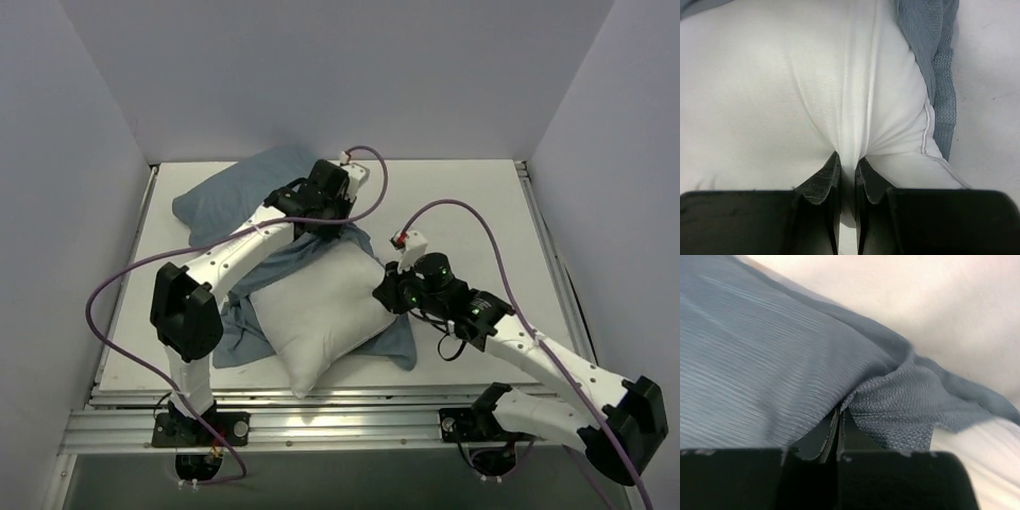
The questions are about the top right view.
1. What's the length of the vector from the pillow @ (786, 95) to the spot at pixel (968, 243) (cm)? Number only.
20.0
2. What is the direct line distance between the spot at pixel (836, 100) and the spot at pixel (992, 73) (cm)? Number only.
22.2
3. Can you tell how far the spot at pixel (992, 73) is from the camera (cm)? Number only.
26.9
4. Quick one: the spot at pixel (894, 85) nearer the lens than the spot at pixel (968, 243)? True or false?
false
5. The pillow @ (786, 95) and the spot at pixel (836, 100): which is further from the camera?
pillow @ (786, 95)
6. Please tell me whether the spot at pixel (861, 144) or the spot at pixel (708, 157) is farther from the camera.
spot at pixel (708, 157)
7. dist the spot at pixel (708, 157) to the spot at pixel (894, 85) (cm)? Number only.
21.7
